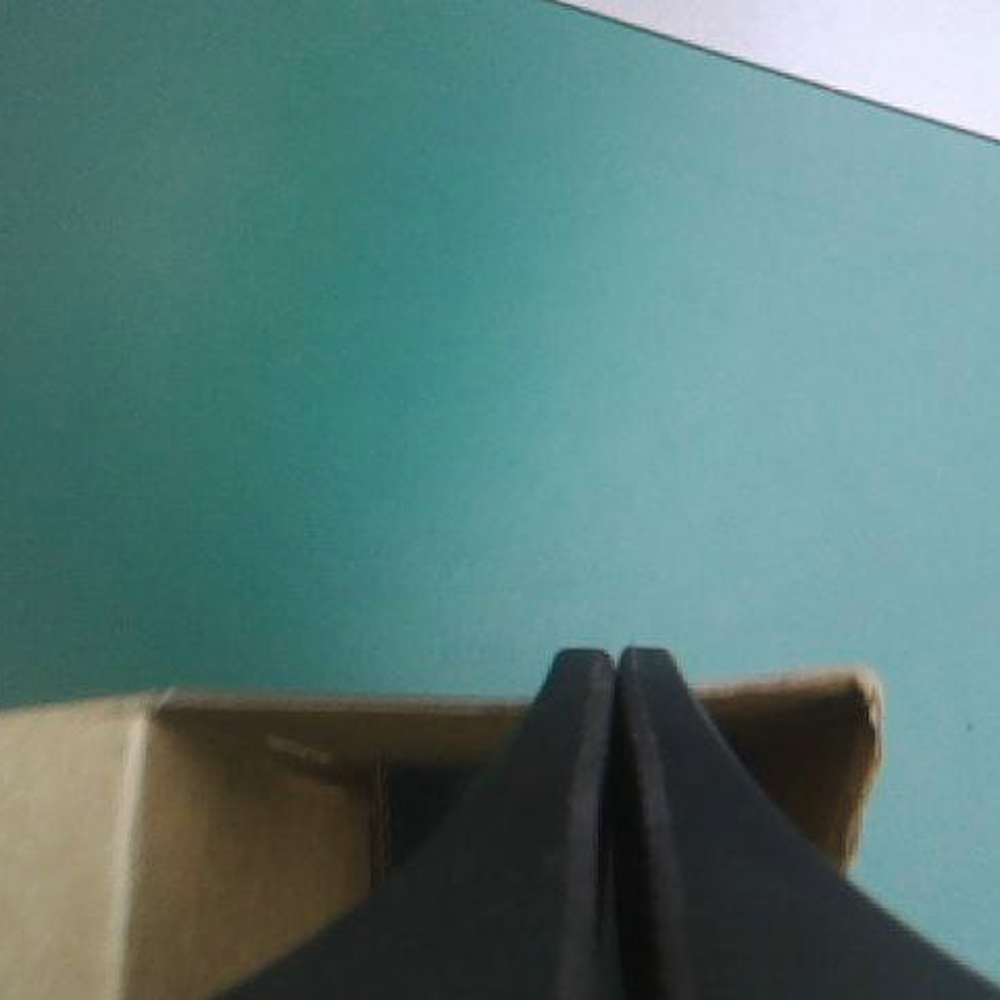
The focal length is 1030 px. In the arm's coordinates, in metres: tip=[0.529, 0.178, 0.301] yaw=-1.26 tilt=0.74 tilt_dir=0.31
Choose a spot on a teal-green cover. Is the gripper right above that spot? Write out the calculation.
Teal-green cover: at (398, 344)
Spot straight below the gripper: (594, 806)
Gap right in the picture ≈ -0.072 m
Gap up in the picture ≈ 0.150 m
Picture right, in the arm's axes = (cos(yaw), sin(yaw)) = (cos(-1.26), sin(-1.26)) = (0.306, -0.952)
Picture up, in the arm's axes = (-sin(yaw), cos(yaw)) = (0.952, 0.306)
Move = gap right * picture right + gap up * picture up = -0.072 * (0.306, -0.952) + 0.150 * (0.952, 0.306) = (0.121, 0.114) m
Target = tip + move = (0.529, 0.178) + (0.121, 0.114) = (0.650, 0.292) m
Distance to move = sqrt(0.121^2 + 0.114^2) = 0.166 m
Lined up (within 0.02 m)? 0.166 >= 0.02, so no
